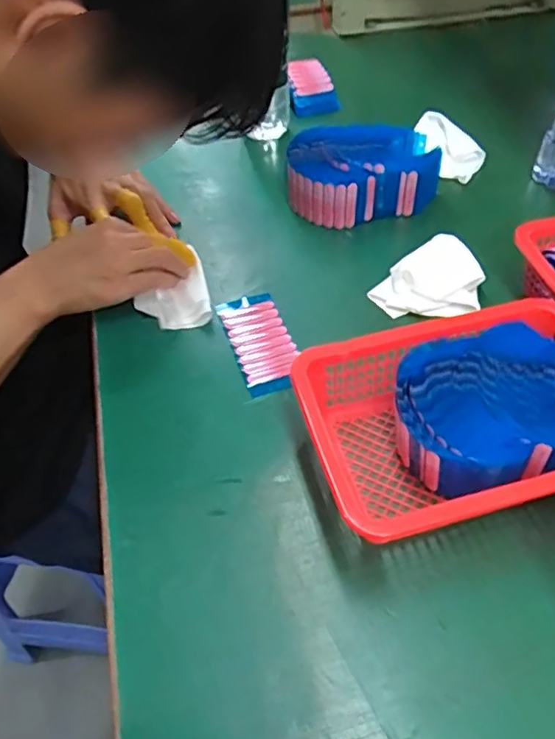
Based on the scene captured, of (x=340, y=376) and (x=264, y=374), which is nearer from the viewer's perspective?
(x=340, y=376)

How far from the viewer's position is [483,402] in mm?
410

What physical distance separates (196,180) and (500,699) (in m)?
0.60

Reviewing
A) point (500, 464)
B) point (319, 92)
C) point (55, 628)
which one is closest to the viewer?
point (500, 464)

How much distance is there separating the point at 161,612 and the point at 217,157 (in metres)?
0.53

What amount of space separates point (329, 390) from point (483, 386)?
0.12m

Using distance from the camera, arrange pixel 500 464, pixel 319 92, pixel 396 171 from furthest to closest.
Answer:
pixel 319 92
pixel 396 171
pixel 500 464

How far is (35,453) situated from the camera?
632 mm

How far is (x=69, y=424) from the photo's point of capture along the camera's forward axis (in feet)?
2.08

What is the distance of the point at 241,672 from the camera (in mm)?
347

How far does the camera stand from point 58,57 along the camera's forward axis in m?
0.38

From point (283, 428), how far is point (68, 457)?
289 millimetres

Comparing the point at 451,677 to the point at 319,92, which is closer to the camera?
the point at 451,677

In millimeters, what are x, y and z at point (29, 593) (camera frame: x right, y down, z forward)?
(-455, 412, 1078)

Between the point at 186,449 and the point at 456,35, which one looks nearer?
the point at 186,449

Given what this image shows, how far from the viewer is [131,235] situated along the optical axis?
0.53 metres

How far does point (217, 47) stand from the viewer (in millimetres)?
397

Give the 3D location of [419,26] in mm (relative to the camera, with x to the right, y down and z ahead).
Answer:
(239, -578, 1011)

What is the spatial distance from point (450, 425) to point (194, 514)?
7.55 inches

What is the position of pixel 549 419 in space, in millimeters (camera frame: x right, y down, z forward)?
(184, 34, 390)

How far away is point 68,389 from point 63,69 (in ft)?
1.10

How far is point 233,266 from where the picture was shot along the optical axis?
0.60 m

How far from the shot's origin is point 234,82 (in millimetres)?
449
